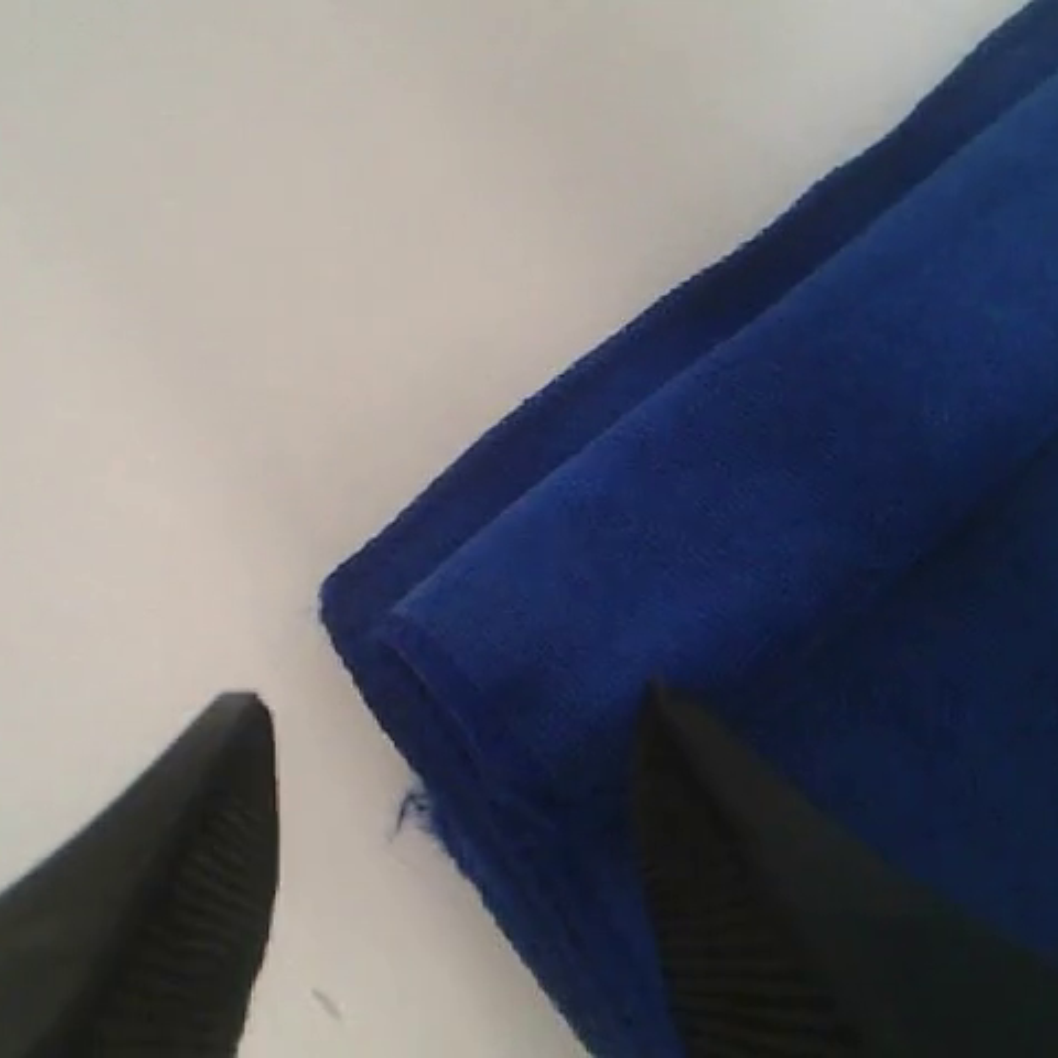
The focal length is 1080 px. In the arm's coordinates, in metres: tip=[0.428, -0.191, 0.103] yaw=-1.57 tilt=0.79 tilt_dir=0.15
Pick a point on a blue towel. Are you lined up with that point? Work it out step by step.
Blue towel: at (832, 497)
Where the gripper would land if it went straight down: (516, 841)
Gap right in the image ≈ 0.058 m
Gap up in the image ≈ 0.056 m
Image right, in the arm's axes = (cos(yaw), sin(yaw)) = (cos(-1.57), sin(-1.57)) = (0.001, -1.000)
Image up, in the arm's axes = (-sin(yaw), cos(yaw)) = (1.000, 0.001)
Move = gap right · image right + gap up · image up = 0.058 · (0.001, -1.000) + 0.056 · (1.000, 0.001) = (0.056, -0.058) m
Goal = tip + move = (0.428, -0.191) + (0.056, -0.058) = (0.484, -0.249) m
Length of the move = √(0.056² + (-0.058)²) = 0.081 m
Lined up (within 0.02 m)? 0.081 ≥ 0.02, so no
